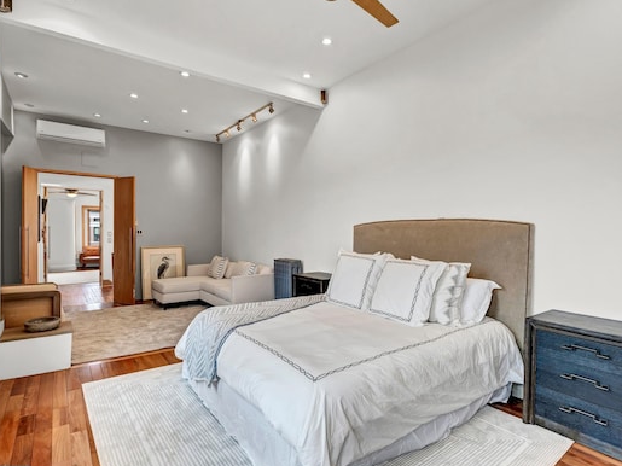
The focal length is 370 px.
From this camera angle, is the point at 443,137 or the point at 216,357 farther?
the point at 443,137

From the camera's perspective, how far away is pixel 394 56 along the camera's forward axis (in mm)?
3784

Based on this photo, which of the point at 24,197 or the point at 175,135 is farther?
the point at 175,135

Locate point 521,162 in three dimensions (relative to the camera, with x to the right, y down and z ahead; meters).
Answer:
(1.63, -0.55, 2.74)

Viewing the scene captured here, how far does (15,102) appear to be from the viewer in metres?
5.54

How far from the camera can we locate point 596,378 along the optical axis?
203 cm

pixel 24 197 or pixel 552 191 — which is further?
pixel 24 197

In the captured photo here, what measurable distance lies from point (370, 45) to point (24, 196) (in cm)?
540

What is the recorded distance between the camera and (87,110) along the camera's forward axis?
5829 mm

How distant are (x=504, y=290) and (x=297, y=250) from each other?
308 centimetres

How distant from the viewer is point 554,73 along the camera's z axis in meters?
2.55

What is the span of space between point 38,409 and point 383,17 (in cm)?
363

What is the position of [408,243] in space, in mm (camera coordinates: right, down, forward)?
(948, 99, 3480)

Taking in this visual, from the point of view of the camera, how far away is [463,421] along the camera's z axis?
232 centimetres

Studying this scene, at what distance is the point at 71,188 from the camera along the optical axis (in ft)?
34.9

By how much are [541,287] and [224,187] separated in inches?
248

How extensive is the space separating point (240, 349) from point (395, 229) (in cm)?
203

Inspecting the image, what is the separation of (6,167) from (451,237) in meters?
6.58

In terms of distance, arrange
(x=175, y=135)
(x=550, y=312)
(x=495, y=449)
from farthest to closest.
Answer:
(x=175, y=135) > (x=550, y=312) > (x=495, y=449)

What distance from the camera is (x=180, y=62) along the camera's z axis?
3.71m

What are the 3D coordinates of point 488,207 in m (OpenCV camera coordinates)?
(1.47, -0.21, 2.95)

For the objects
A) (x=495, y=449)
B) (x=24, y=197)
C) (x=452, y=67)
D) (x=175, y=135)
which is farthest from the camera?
(x=175, y=135)

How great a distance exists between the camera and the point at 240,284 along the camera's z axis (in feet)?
17.4
